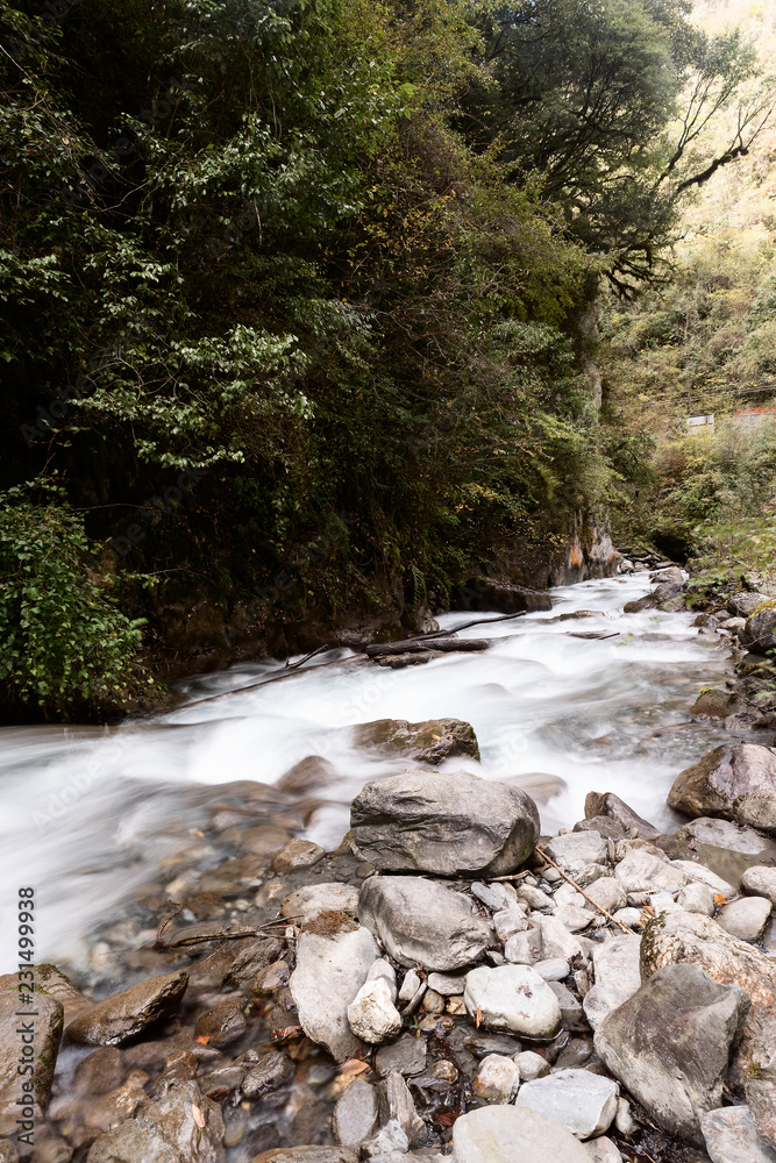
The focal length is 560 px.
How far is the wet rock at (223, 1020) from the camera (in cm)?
229.7
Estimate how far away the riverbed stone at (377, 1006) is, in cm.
210.7
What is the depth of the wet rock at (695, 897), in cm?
267.8
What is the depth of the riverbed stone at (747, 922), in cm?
251.4
